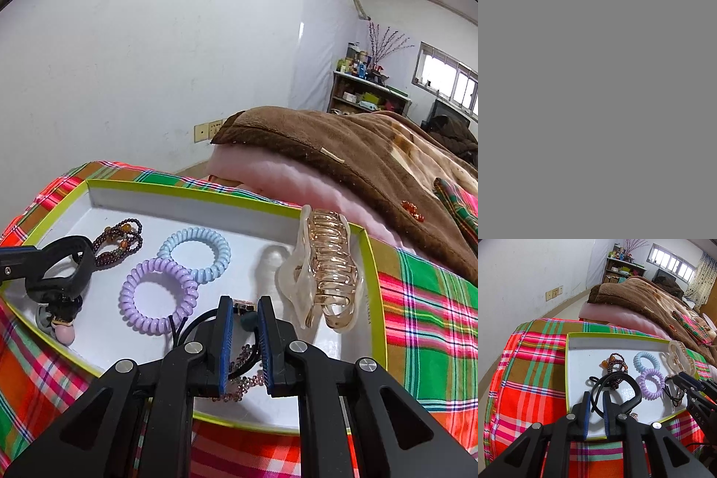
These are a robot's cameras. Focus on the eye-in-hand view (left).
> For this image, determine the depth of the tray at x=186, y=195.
187mm
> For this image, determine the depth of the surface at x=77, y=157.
636mm
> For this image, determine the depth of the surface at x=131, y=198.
199mm
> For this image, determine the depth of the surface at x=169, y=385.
56mm
